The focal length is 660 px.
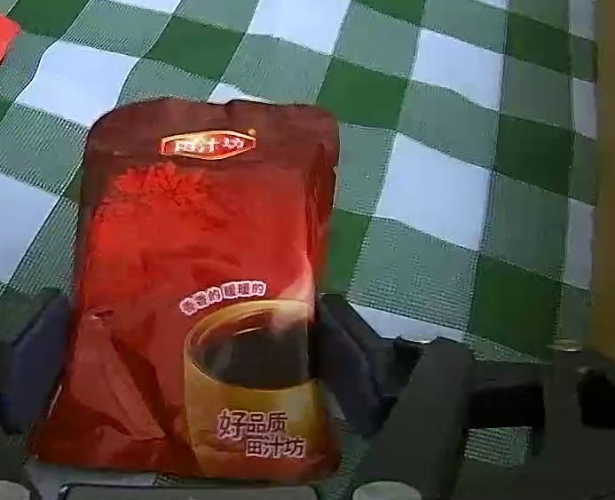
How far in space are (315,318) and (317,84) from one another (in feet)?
0.335

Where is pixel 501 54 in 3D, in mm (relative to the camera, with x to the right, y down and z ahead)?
(75, -70, 234)

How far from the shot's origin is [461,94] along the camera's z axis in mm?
221

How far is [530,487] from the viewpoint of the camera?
0.063 m

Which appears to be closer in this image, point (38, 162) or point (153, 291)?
point (153, 291)

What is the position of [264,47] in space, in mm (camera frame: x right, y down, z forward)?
(-14, -69, 221)

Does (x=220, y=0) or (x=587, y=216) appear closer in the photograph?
(x=587, y=216)

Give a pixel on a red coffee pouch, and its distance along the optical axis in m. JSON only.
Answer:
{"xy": [204, 283], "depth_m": 0.139}

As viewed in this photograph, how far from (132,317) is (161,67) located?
106 mm

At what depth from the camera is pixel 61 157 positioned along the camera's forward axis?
0.190m

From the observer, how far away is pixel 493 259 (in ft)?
0.623

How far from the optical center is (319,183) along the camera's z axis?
0.155 m

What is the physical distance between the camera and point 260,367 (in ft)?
0.439

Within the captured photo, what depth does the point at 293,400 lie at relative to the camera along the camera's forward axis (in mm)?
132

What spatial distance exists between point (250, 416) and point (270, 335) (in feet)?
0.057

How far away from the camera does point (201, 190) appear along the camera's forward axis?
0.488ft

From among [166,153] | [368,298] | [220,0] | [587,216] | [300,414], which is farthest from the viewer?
[220,0]

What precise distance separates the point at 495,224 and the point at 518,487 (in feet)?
0.463
